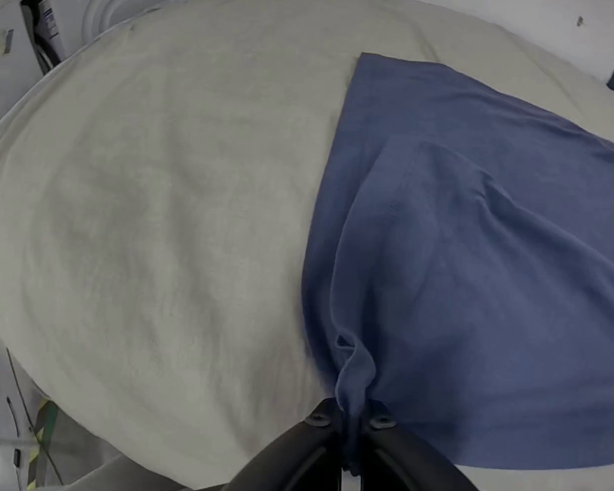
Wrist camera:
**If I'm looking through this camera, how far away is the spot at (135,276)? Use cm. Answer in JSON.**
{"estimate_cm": 13.4}

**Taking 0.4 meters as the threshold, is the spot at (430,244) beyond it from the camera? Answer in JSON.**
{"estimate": false}

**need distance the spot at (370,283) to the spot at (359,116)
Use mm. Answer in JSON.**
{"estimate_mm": 130}

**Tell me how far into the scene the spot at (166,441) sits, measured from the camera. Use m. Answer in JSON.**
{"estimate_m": 0.099}

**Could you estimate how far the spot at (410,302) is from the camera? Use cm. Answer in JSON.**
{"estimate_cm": 13.0}

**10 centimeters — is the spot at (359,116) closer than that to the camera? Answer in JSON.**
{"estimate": false}

